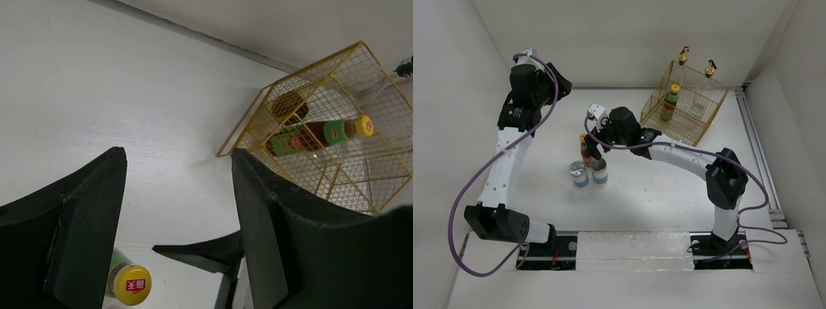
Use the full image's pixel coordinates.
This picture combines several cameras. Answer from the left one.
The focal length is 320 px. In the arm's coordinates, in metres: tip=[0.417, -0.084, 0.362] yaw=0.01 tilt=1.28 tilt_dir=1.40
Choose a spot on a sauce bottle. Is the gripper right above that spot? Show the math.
Sauce bottle: pixel (318, 136)
Going straight down, the gripper lands at: (57, 205)
Error right in the picture ≈ 0.367 m
Error up in the picture ≈ 0.114 m
Picture right, in the arm's axes = (cos(yaw), sin(yaw)) = (cos(0.01), sin(0.01)) = (1.000, 0.010)
Picture up, in the arm's axes = (-sin(yaw), cos(yaw)) = (-0.010, 1.000)
Move = error right * picture right + error up * picture up = 0.367 * (1.000, 0.010) + 0.114 * (-0.010, 1.000) = (0.366, 0.118) m
New position = tip + move = (0.417, -0.084) + (0.366, 0.118) = (0.783, 0.034) m
Length of the move = sqrt(0.366^2 + 0.118^2) = 0.385 m
Lined up (within 0.02 m)? 0.385 >= 0.02, so no
